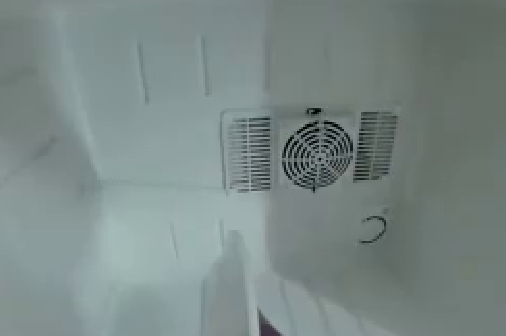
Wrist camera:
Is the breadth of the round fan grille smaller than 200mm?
yes
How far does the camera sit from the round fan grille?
approximately 352mm
